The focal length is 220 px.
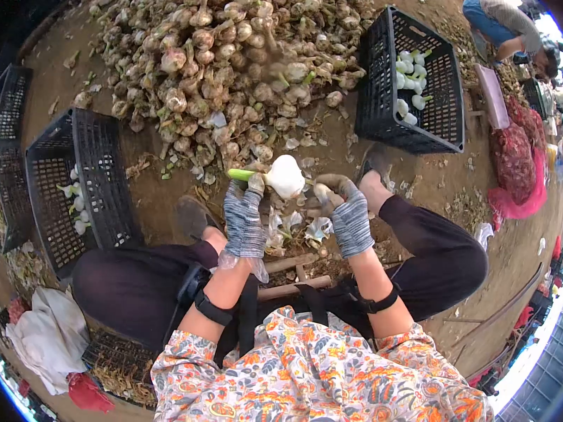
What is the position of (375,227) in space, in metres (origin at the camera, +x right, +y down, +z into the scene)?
(0.335, 0.059, 0.718)

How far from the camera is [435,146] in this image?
51.9cm

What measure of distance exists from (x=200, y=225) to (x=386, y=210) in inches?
20.03

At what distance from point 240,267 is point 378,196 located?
1.403 ft

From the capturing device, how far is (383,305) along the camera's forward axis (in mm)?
305

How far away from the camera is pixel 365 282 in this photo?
1.007ft

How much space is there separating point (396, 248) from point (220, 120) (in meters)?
0.751

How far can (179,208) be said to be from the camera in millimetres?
599

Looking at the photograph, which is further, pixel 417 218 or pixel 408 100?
pixel 408 100

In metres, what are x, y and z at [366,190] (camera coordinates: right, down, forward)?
(0.245, -0.061, 0.590)

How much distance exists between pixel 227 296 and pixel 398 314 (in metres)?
0.281

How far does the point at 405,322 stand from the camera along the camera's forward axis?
0.288 metres

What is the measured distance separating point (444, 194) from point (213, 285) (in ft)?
3.053

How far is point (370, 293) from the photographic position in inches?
12.02

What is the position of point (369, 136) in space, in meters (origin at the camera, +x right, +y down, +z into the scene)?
(0.278, -0.235, 0.612)

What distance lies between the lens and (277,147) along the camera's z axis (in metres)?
0.620

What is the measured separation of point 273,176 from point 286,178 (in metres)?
0.020

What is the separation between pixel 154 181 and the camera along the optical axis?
0.589m

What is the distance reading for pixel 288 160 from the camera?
298 millimetres
